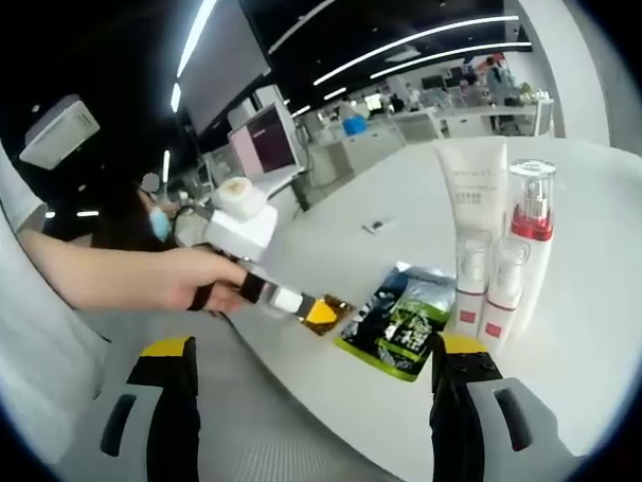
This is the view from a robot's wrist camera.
**Question:** how far away is point (466,112) from the camera in this shot
**Answer:** I'd say 1.76 m.

**Question:** Point to a dark sachet, then give the depth in meters.
**Answer:** (399,324), 0.24 m

**Question:** At which pixel can you see a white tube, and how far away, in meters?
**Answer:** (473,192), 0.14 m

**Question:** Tell me how far into the scene the gold sachet at (336,302) sits, measured from the camera.
**Answer:** Roughly 0.32 m.

**Question:** Estimate depth: point (412,83).
**Answer:** Estimated at 3.45 m.

